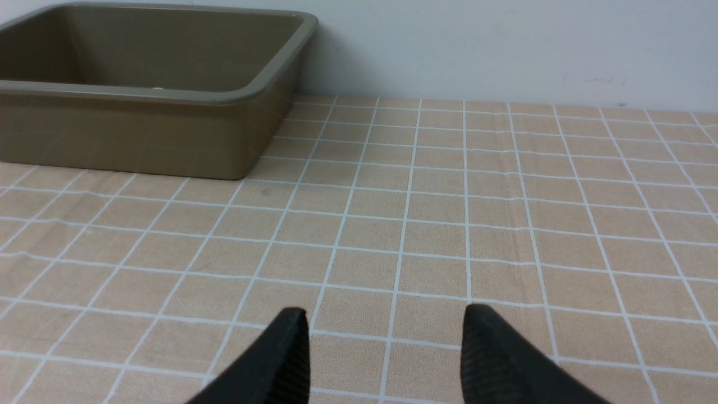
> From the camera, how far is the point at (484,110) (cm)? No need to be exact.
56 centimeters from the camera.
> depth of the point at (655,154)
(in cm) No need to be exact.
I'd estimate 48 centimeters.
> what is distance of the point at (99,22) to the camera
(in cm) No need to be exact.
Looks like 56 centimeters.
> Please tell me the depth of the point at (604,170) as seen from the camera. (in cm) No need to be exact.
Maybe 46 centimeters.
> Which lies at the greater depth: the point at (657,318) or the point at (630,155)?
It's the point at (630,155).
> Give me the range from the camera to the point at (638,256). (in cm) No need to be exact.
It's roughly 36 centimeters from the lens.
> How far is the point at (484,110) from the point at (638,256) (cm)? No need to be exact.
Roughly 25 centimeters in a straight line.
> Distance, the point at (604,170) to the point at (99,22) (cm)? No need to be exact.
My estimate is 54 centimeters.
